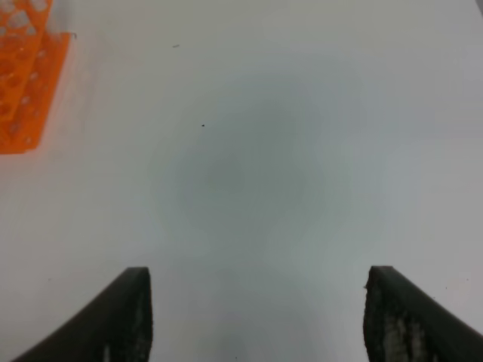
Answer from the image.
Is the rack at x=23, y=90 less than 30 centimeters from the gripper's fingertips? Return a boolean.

false

